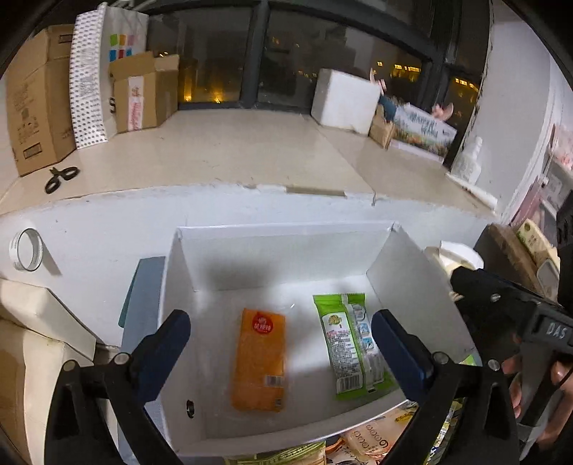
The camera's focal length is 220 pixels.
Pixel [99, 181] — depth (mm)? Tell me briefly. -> Pixel [99, 181] sits about 243 millimetres away.
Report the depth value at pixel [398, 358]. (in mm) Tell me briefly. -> 75 millimetres or so.
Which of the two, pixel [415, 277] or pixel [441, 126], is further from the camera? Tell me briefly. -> It would be pixel [441, 126].
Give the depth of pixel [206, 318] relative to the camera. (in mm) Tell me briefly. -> The camera is 262 millimetres from pixel [206, 318].
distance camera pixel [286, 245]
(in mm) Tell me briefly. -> Estimated at 259 millimetres.
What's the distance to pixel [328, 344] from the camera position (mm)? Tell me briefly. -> Looks like 252 millimetres.
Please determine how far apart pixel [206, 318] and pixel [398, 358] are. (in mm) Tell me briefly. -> Looks like 242 millimetres.
